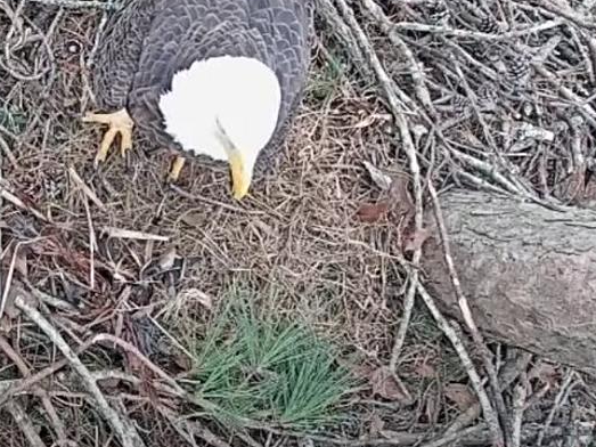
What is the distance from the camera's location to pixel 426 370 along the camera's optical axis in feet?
8.41

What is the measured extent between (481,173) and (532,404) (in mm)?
630

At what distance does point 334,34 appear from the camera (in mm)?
2685

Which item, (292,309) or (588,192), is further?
(588,192)

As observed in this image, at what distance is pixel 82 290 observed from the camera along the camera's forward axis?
2.40 metres

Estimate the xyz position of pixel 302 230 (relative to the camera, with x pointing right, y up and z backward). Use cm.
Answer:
(1, -2, -256)

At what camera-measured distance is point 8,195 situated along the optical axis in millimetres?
2304

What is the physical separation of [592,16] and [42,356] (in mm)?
1991

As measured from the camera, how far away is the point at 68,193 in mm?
2440

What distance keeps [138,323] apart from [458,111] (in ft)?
3.56

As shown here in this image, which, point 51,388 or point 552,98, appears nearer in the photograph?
point 51,388

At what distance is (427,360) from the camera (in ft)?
8.45

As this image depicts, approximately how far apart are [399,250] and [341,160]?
0.29 metres

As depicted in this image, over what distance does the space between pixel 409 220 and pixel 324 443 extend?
24.3 inches

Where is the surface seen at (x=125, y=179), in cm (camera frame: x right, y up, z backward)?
(-46, 12, -254)

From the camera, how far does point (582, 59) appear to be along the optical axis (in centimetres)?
298

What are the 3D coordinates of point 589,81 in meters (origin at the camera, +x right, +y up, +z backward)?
(0.89, 0.44, -2.98)

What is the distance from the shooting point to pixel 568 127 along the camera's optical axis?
289 cm

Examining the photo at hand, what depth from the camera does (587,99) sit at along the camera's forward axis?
2.88m

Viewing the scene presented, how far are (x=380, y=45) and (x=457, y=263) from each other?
686mm
